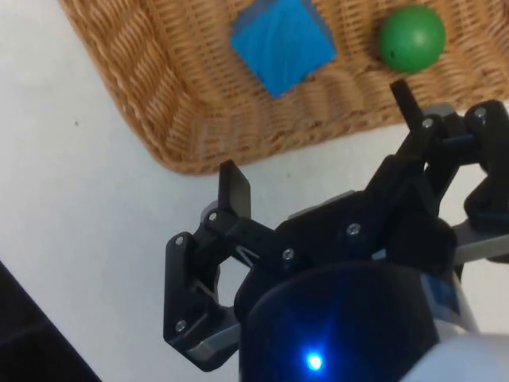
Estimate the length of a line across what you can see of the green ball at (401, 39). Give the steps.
True size ≈ 4.3 cm
Edge pixels: (378, 39), (445, 39)
Size in the image = 445 - 378 = 67 px
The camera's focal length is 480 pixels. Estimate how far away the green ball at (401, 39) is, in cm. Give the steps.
Depth = focal length * true size / size in the image = 480 * 4.3 / 67 = 30.8 cm
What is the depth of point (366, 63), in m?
0.36
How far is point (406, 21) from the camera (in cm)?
31.7
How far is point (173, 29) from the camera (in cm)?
35.6
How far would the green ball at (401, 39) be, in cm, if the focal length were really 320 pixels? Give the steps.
Depth = focal length * true size / size in the image = 320 * 4.3 / 67 = 20.5 cm
